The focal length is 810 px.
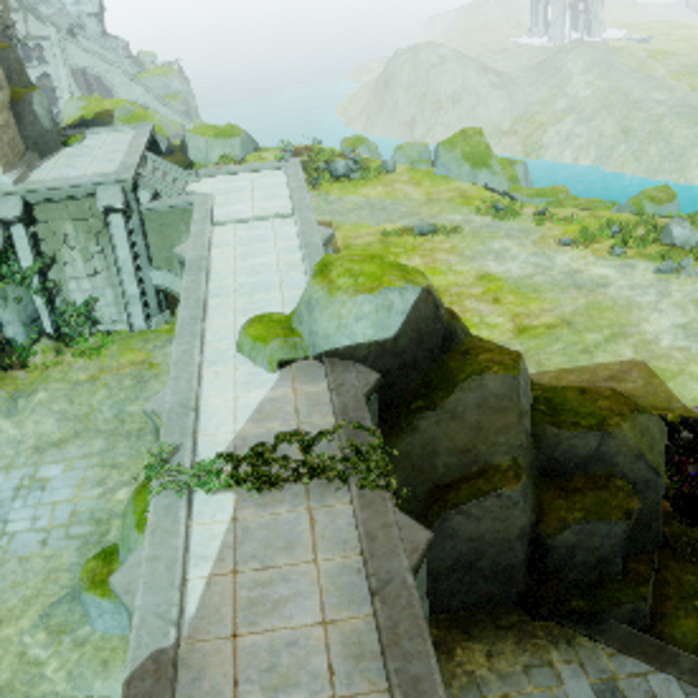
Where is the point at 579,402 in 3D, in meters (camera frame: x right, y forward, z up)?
(5.39, 19.08, -1.23)

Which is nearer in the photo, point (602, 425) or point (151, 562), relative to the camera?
point (151, 562)

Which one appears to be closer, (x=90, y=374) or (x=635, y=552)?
(x=635, y=552)

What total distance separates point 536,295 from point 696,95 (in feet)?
167

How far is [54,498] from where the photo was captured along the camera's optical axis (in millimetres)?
22853

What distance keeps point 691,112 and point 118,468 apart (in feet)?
202

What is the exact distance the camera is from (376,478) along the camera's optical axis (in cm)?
1413

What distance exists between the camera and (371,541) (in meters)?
13.0

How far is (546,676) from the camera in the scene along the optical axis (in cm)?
1653

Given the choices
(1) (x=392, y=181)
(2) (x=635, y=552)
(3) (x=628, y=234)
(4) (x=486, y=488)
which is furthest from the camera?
(1) (x=392, y=181)

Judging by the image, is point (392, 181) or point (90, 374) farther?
point (392, 181)

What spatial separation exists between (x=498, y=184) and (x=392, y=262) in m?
27.4

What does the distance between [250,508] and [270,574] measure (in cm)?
171

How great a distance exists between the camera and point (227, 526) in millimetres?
13929

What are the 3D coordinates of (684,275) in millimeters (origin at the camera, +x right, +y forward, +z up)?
(13091, 31885, 2903)

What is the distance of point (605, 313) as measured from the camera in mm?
29771

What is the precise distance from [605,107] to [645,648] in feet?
209

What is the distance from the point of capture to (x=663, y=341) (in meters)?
27.7

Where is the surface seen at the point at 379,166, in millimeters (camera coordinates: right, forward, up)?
(1738, 46319, 10496)

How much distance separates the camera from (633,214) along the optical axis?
38819mm

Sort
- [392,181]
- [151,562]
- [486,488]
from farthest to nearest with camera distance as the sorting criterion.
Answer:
[392,181] > [486,488] > [151,562]

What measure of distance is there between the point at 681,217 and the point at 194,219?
20.8 meters

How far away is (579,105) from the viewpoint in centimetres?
7354
